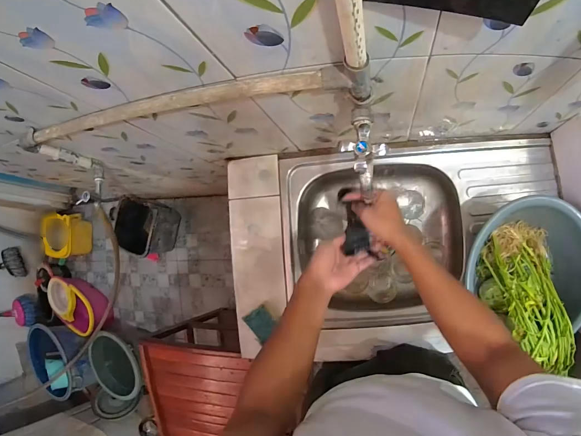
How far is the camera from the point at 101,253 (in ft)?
5.85

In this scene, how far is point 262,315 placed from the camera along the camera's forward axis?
745 mm

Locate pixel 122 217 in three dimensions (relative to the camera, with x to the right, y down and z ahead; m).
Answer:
(-0.843, 0.011, 1.551)

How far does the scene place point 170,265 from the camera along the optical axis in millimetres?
1624

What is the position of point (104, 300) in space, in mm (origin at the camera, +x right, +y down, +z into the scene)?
(-990, 445, 1563)

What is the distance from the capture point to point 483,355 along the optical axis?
1.124 feet

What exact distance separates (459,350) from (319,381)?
1.122 feet

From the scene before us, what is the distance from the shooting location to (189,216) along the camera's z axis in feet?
5.43

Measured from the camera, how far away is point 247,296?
0.80 meters

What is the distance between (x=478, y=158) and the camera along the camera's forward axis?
0.68m

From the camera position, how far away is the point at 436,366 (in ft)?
1.73

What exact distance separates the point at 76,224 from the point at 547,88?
2.09 metres

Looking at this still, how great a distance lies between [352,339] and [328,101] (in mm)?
519

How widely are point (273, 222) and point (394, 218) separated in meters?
0.34

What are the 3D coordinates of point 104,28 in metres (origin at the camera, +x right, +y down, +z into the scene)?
(-0.194, -0.181, 0.264)

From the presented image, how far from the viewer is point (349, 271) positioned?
580 millimetres
